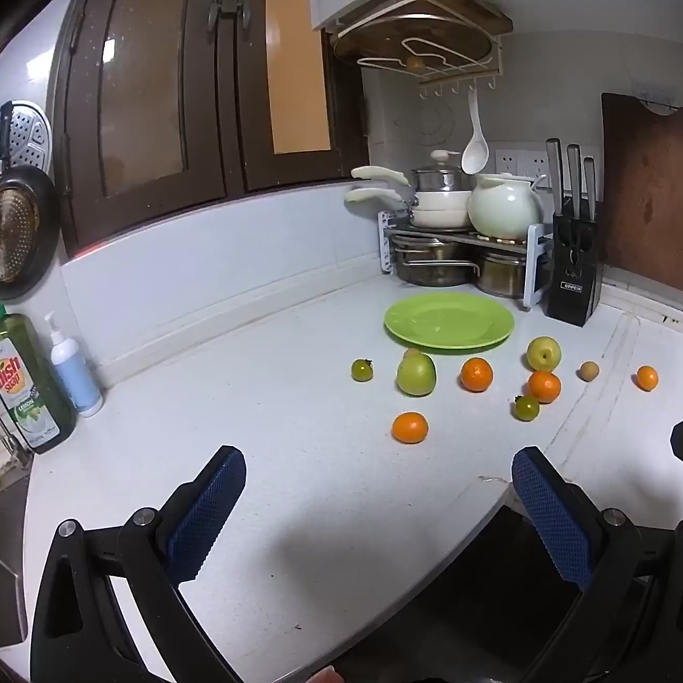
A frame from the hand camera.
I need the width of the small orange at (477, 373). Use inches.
1.6
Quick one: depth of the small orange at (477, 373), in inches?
14.6
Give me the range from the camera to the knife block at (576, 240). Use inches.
17.7
